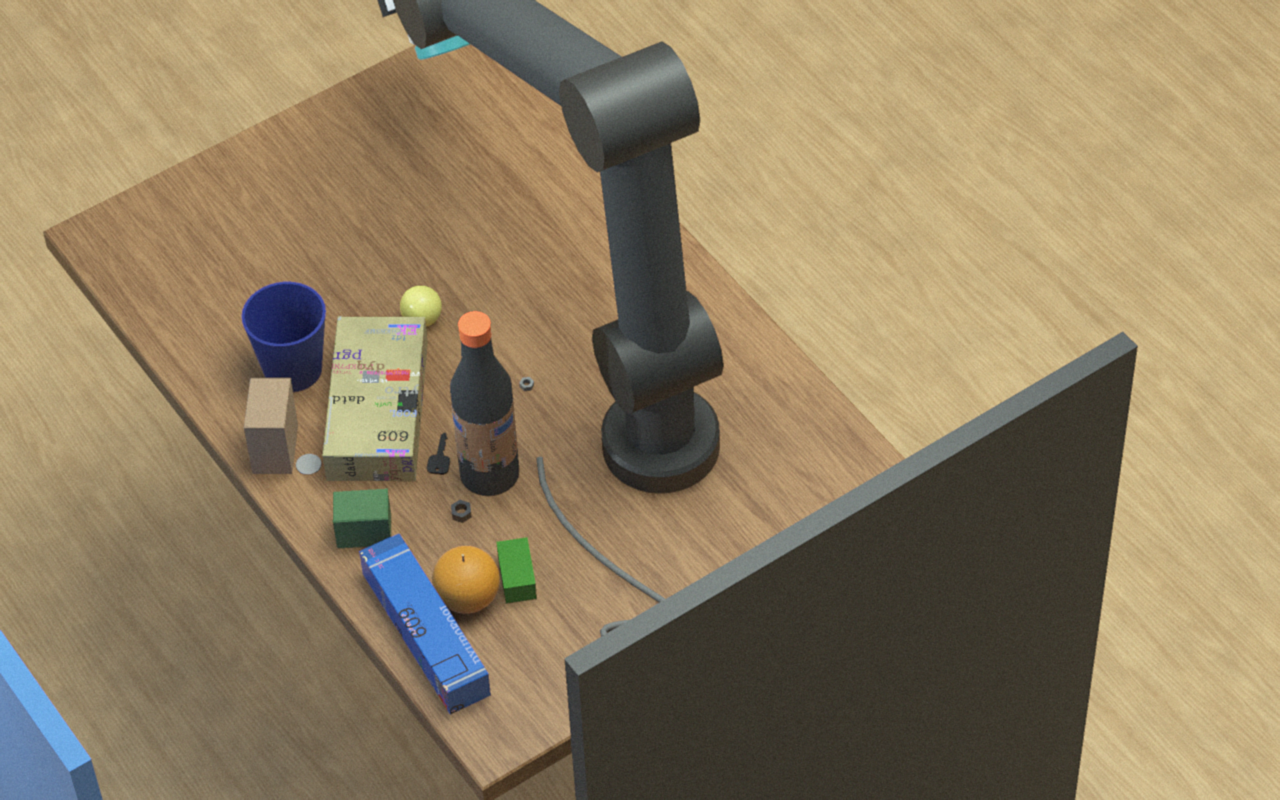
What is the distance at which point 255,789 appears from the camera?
3907 mm

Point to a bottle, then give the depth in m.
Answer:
(483, 412), 3.243 m

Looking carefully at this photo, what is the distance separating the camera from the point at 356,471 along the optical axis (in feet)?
10.992

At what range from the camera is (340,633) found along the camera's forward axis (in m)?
4.041

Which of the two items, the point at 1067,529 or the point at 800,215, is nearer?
the point at 1067,529

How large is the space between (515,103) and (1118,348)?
1018 mm

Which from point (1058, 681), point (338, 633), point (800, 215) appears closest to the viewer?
point (1058, 681)

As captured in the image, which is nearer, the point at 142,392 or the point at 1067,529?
the point at 1067,529

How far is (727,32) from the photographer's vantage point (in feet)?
15.255

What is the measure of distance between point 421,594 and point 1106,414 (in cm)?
70.8

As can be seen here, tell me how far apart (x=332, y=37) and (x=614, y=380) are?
154.4cm

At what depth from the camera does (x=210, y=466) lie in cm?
420.4

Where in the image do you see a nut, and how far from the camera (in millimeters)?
[461,506], 3334 millimeters

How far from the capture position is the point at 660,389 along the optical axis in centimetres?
322.6

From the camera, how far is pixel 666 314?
3.181m

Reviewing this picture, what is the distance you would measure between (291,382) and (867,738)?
74.1 cm

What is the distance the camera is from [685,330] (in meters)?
3.216

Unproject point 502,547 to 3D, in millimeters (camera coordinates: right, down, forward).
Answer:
(-133, 143, 3275)

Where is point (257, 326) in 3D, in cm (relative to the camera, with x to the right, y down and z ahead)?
(-38.7, -7.4, 342.1)
